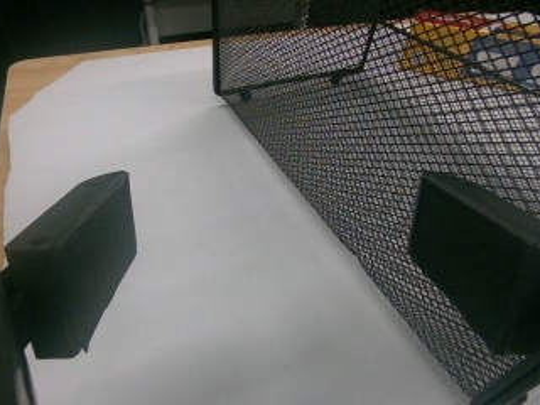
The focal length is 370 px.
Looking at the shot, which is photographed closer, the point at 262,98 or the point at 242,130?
the point at 242,130

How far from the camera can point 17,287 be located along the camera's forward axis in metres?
0.067

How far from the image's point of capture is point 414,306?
20.1cm

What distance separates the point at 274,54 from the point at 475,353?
0.921 ft

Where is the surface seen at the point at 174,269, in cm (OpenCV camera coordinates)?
(-5.5, 3.8, 20.7)

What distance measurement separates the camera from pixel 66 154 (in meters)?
0.278

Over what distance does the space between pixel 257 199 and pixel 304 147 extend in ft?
0.245

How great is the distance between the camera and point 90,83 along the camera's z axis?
371 millimetres

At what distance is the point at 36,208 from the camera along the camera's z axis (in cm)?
23.2

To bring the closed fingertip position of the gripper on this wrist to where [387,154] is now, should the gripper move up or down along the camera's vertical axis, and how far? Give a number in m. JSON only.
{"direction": "up", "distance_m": 0.035}

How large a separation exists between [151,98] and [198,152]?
0.107 meters

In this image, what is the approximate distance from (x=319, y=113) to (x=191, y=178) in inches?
5.74

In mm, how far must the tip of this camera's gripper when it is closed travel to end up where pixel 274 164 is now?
182

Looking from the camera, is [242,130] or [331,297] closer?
[331,297]

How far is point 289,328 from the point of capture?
186mm

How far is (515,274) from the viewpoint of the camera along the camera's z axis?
7.3cm

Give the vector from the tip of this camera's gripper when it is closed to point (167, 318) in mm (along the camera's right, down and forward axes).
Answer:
(-51, 64, 76)

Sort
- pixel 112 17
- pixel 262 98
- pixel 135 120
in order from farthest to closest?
pixel 112 17 → pixel 262 98 → pixel 135 120

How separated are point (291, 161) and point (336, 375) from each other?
165 millimetres

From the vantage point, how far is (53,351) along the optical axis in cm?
7.1

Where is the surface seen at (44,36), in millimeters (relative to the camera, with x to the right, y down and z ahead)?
(-827, -611, 1291)

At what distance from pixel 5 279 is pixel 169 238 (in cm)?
15.8

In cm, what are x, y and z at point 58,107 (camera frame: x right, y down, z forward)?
(-19.8, -8.9, 33.0)

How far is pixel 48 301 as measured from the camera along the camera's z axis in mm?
69

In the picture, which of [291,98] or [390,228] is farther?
[291,98]

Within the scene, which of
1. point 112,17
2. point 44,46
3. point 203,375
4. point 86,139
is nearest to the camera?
point 203,375

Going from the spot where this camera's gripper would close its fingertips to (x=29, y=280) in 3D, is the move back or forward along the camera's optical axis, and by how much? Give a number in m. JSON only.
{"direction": "back", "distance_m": 0.041}
